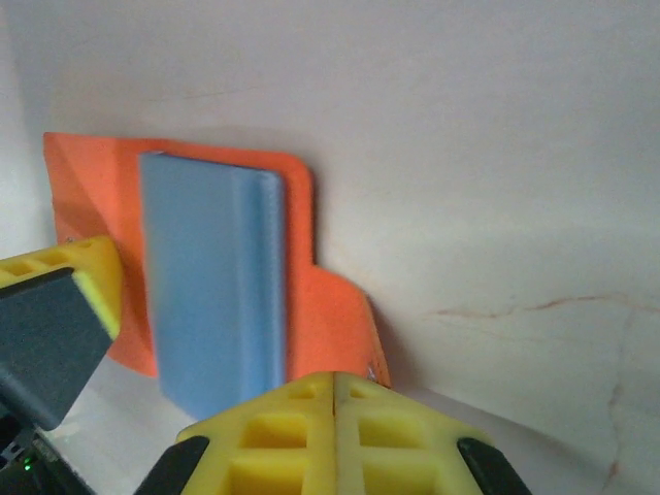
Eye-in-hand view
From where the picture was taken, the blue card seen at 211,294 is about 13 centimetres away.
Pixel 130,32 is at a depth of 15 centimetres.
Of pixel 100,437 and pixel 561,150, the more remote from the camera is pixel 100,437.
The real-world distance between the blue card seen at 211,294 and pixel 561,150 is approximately 10 centimetres.
